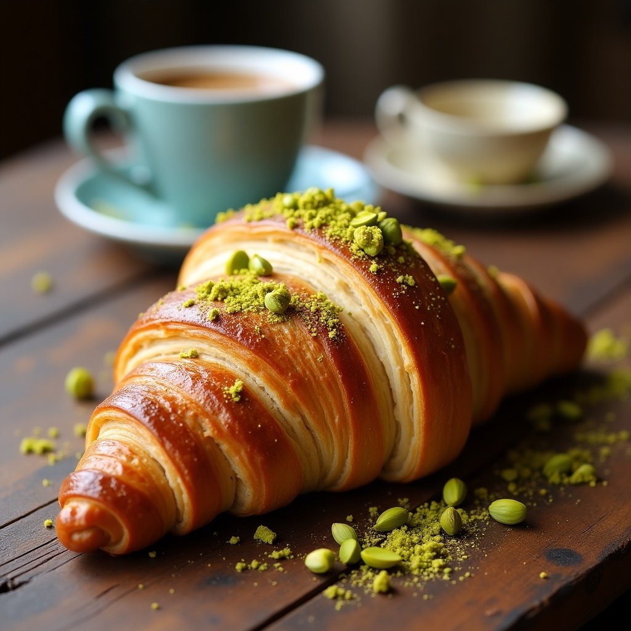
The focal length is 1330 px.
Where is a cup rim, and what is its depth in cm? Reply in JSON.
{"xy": [221, 59], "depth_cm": 62.3}
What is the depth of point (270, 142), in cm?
57.8
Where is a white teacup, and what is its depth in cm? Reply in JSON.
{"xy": [474, 125], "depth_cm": 61.9}
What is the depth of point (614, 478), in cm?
45.0
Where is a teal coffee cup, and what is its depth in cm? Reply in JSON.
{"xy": [204, 125], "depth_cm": 56.7}
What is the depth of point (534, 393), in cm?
49.6
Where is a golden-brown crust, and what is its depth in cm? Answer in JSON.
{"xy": [304, 384], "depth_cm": 42.2}
